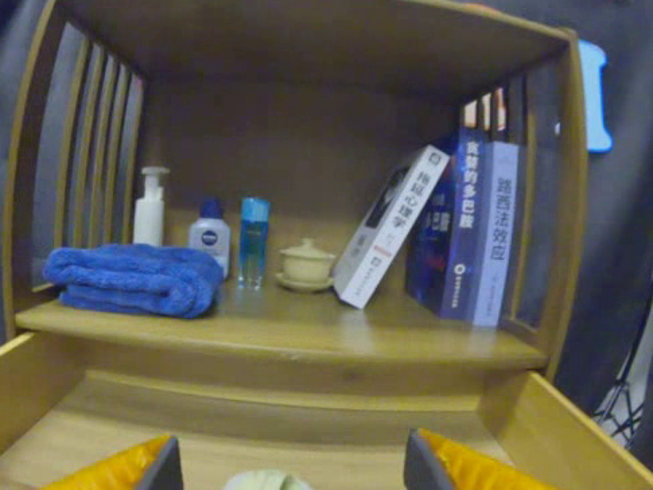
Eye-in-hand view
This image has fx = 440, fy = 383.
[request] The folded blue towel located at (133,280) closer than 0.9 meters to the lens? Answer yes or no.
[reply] Yes
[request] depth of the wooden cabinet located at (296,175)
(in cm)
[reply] 70.3 centimeters
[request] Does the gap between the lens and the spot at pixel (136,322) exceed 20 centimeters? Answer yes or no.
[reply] Yes
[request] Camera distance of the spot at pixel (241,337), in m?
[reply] 0.383 meters
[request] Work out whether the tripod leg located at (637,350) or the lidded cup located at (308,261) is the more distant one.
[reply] The tripod leg
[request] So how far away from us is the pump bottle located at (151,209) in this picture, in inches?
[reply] 24.0 inches
